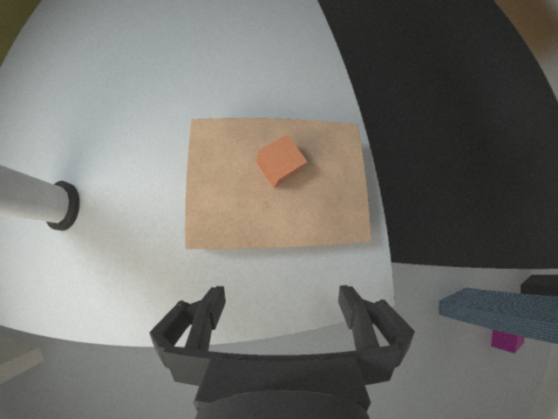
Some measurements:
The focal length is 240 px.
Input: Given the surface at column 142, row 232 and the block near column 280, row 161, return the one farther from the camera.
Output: the surface at column 142, row 232
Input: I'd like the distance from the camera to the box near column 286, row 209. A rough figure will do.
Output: about 281 millimeters
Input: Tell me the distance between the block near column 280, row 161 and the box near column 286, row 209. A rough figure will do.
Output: about 61 millimeters
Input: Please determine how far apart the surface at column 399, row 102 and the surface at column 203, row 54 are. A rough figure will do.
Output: about 647 millimeters
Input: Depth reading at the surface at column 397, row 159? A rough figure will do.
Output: about 778 millimeters
